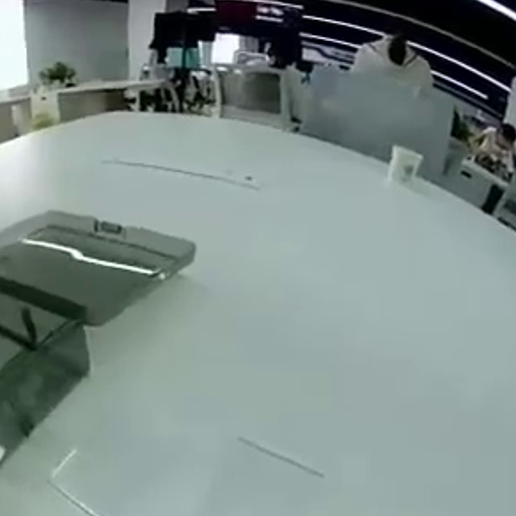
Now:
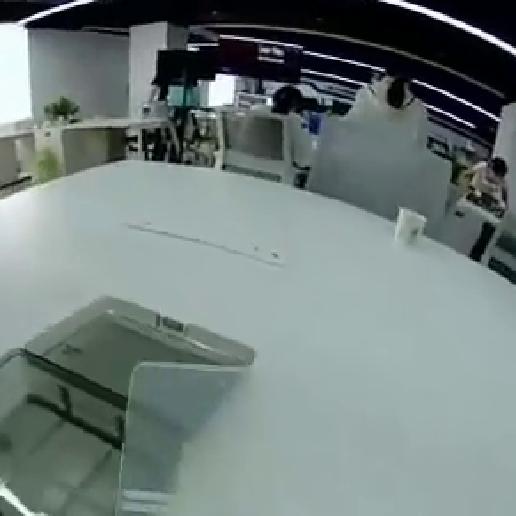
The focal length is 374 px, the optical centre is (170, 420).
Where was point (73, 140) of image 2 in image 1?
[70, 103]
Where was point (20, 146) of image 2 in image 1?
[16, 111]
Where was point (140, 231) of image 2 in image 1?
[109, 164]
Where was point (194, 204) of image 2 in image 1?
[172, 142]
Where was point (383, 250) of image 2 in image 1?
[373, 187]
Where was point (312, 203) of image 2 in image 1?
[301, 142]
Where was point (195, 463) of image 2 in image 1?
[114, 362]
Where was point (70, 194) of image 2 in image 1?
[50, 139]
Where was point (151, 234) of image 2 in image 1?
[119, 166]
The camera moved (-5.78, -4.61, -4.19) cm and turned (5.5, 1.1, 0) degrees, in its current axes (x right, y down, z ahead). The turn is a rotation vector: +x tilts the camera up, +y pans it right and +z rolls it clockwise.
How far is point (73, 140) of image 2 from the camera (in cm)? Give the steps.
Match in image 1: (70, 103)
Lens distortion: too large to triangulate
Estimated depth ≈ 298.7 cm
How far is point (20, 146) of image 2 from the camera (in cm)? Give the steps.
Match in image 1: (16, 111)
Lens distortion: too large to triangulate
Estimated depth ≈ 328.5 cm
